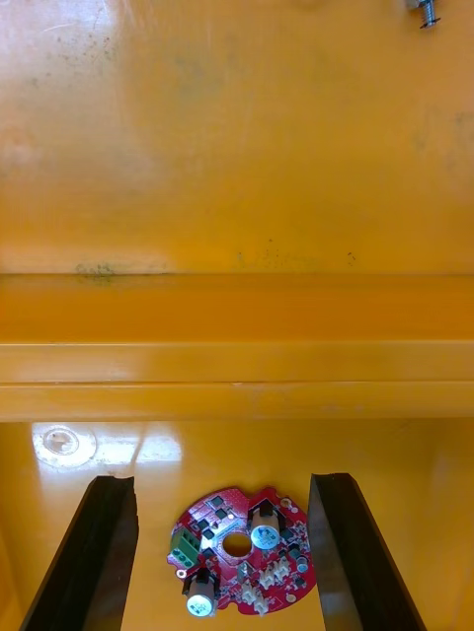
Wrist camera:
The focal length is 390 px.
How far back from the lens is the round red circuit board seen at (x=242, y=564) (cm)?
approx. 23.2 centimetres
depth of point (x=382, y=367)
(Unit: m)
approx. 0.130 metres
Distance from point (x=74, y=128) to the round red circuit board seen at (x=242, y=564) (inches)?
approx. 9.9 inches
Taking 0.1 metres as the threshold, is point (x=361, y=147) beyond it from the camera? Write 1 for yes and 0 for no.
1
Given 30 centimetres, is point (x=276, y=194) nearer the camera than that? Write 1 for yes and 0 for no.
1
